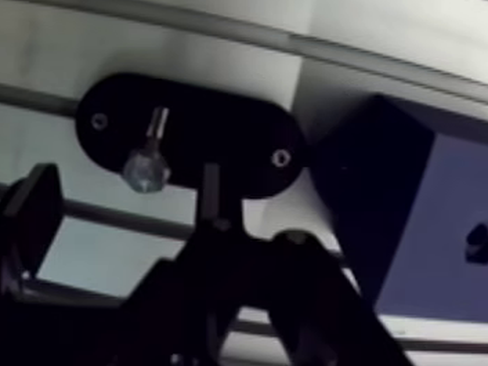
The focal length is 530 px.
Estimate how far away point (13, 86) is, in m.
0.238
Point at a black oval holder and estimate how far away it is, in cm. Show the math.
Location: (232, 130)
Endpoints: (76, 113), (305, 160)
Size in pixels = √((305 − 76)² + (160 − 113)²) = 234 px
True size ≈ 10.5 cm
Distance = focal length × true size / size in pixels = 530 × 10.5 / 234 = 23.8 cm
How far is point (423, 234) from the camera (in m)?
0.182
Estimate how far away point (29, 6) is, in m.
0.226
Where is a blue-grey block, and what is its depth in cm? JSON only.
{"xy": [445, 194], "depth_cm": 17.8}
